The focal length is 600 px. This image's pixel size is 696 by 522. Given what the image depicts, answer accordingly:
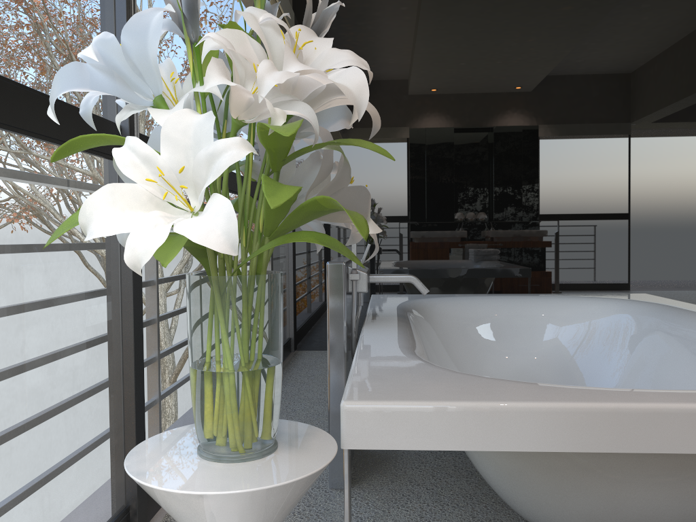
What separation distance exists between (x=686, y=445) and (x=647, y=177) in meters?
3.44

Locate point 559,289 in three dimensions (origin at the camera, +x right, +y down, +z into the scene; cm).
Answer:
(143, 24, 409)

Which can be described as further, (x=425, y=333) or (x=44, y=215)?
(x=44, y=215)

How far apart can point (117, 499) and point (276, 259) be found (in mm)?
3301

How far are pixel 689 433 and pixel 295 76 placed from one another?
2.84 feet

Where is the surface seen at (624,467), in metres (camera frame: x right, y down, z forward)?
(0.57, 0.44, 1.24)

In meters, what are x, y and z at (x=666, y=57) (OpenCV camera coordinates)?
(2.11, -1.31, 3.99)

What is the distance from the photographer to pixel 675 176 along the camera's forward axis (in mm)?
4013

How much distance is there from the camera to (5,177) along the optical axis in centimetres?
339

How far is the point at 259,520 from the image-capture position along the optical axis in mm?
808

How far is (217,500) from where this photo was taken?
2.47 ft

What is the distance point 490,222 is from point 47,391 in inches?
117

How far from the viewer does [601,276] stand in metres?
4.06

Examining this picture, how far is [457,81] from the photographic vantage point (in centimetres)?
409

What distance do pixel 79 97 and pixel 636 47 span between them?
8.01m

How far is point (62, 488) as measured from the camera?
6.20ft

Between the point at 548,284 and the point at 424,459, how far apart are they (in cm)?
230

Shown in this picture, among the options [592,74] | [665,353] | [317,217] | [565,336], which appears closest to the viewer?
[317,217]

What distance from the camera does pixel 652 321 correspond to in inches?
94.2

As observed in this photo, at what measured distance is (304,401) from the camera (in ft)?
9.55

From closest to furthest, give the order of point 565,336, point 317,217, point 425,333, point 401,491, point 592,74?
point 317,217 < point 401,491 < point 425,333 < point 565,336 < point 592,74

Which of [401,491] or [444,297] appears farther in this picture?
[444,297]
